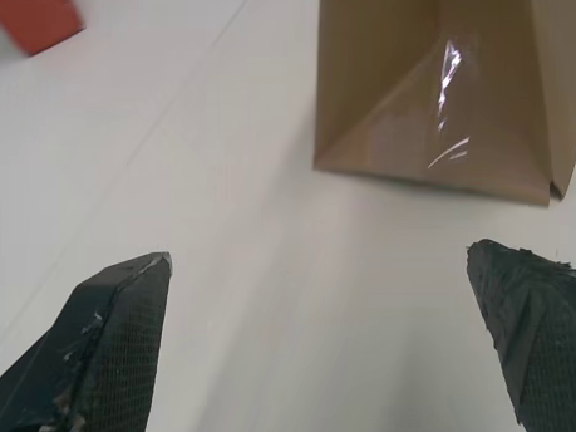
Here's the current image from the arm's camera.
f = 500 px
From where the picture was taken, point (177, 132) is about 291 mm away.
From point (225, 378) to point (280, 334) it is 28 mm.
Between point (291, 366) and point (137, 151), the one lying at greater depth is point (137, 151).
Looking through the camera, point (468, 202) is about 213 mm away.
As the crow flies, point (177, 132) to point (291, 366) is 162 mm.
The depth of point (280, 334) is 199 mm.
